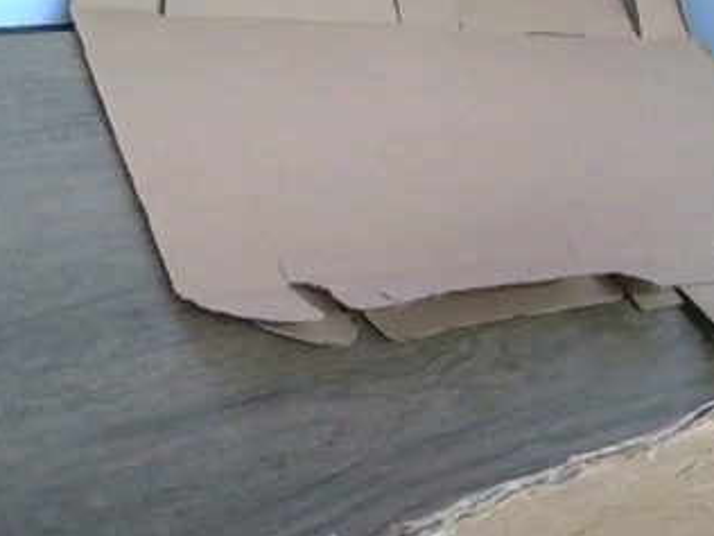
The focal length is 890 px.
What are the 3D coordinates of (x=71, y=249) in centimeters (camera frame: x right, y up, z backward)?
(-13.8, 0.8, -42.5)

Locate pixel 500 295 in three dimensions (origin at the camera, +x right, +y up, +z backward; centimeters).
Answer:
(7.4, -1.5, -46.2)

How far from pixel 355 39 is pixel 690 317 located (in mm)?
300

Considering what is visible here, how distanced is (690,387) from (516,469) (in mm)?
136

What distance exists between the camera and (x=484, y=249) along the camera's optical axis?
0.51 m

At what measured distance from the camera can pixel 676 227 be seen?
1.938 ft

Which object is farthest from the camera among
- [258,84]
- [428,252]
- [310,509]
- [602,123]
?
[602,123]

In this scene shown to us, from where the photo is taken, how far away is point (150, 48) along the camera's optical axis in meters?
0.57

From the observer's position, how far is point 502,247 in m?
0.52

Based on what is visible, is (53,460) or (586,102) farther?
(586,102)

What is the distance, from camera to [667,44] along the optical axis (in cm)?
81.1

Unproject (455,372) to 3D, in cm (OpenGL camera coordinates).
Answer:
(4.8, -5.2, -43.9)

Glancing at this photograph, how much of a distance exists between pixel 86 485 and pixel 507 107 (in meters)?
0.42

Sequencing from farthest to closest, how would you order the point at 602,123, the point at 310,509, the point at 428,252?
the point at 602,123, the point at 428,252, the point at 310,509

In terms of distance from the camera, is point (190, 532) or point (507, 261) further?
point (507, 261)

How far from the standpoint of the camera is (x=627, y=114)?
0.69m

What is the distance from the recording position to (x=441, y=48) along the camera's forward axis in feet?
2.22

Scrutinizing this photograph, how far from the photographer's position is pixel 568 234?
1.796 feet

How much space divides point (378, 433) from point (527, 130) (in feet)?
1.00

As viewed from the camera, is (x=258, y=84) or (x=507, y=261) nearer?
(x=507, y=261)

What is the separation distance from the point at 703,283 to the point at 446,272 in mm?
180

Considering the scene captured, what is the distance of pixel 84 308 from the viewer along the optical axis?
400 millimetres

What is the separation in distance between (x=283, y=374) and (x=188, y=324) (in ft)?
0.17
